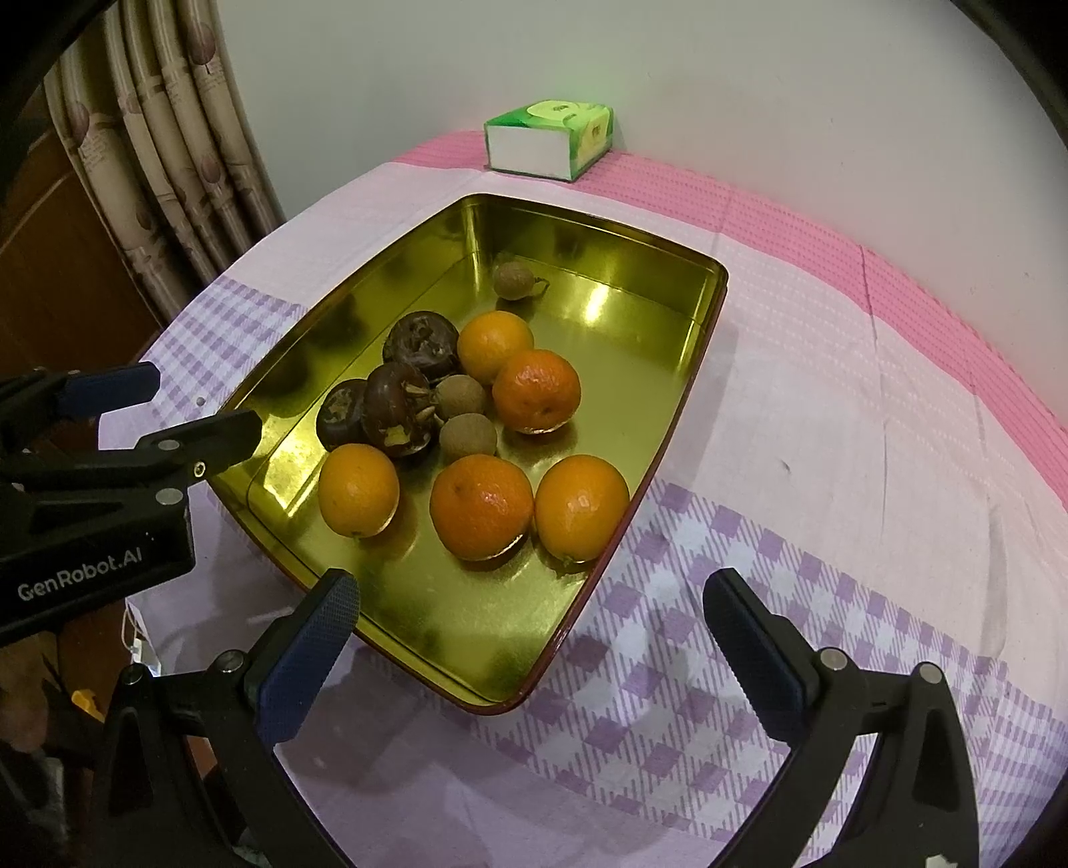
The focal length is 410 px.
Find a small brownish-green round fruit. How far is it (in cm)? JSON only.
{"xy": [468, 432], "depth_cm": 17.3}
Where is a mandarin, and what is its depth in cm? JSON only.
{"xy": [480, 499], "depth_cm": 14.1}
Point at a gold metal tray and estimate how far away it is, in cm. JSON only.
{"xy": [628, 306], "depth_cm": 23.5}
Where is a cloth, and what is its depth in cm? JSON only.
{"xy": [858, 456], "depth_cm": 18.0}
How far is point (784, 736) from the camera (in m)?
0.053
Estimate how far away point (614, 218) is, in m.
0.298
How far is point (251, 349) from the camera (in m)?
0.234
